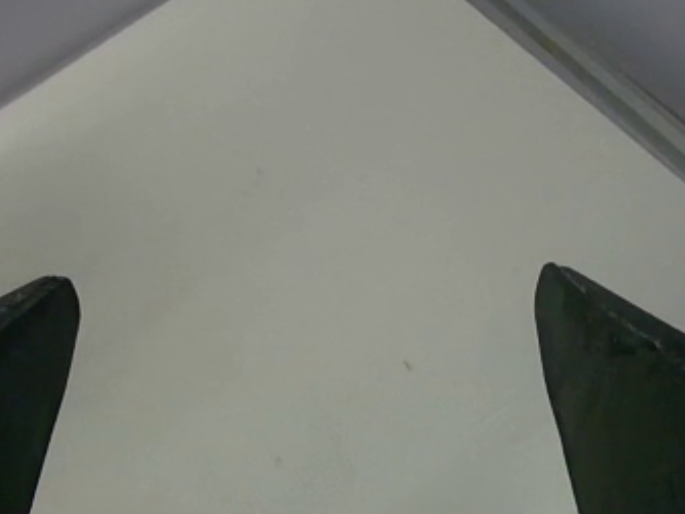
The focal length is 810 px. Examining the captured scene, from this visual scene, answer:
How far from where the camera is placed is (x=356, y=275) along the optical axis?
509 millimetres

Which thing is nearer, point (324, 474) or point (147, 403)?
point (324, 474)

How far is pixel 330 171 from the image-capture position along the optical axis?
560mm

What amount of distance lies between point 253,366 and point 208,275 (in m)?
0.081

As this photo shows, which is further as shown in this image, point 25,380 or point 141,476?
point 141,476

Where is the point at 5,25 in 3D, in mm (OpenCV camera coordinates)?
(-298, -204, 687)

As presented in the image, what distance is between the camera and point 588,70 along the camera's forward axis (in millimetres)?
556

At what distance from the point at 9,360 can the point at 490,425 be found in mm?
347

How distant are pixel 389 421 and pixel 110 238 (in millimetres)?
265

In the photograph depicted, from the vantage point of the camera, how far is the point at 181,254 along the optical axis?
566mm

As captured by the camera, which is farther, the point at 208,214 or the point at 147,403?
the point at 208,214

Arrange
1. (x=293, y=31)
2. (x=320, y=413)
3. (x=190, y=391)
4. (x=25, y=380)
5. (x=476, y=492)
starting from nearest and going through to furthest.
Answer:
(x=25, y=380) → (x=476, y=492) → (x=320, y=413) → (x=190, y=391) → (x=293, y=31)

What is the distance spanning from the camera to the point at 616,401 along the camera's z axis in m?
0.110

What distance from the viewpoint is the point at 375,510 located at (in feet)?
1.416

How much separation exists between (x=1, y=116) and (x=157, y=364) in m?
0.341

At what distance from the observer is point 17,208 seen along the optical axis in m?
0.649

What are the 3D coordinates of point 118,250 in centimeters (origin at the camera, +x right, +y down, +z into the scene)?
(-16.4, -0.5, 58.7)

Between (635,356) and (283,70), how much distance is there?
1.832ft

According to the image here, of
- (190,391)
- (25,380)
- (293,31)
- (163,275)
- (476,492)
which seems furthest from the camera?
(293,31)

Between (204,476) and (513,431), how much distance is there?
0.178 m

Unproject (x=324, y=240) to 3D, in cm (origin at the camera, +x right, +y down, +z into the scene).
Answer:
(-1.2, -1.1, 53.2)

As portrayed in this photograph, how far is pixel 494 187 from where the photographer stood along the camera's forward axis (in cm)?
50.9

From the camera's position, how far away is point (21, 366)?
0.125m
